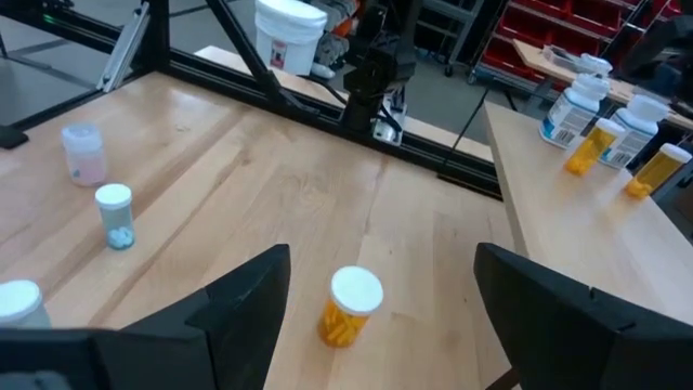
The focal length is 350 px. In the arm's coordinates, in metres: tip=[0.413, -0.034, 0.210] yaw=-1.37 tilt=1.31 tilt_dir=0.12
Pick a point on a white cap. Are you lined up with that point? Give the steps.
White cap: at (351, 306)
Spot straight below the gripper: below the image
Offset right in the image ≈ 0.034 m
Offset up in the image ≈ 0.094 m
Image right, in the arm's axes = (cos(yaw), sin(yaw)) = (cos(-1.37), sin(-1.37)) = (0.199, -0.980)
Image up, in the arm's axes = (-sin(yaw), cos(yaw)) = (0.980, 0.199)
Move = offset right × image right + offset up × image up = 0.034 × (0.199, -0.980) + 0.094 × (0.980, 0.199) = (0.099, -0.015) m
Target = tip + move = (0.413, -0.034) + (0.099, -0.015) = (0.512, -0.049) m
Distance to move = √(0.099² + (-0.015)²) = 0.100 m
Lined up (within 0.02 m)? 0.100 ≥ 0.02, so no
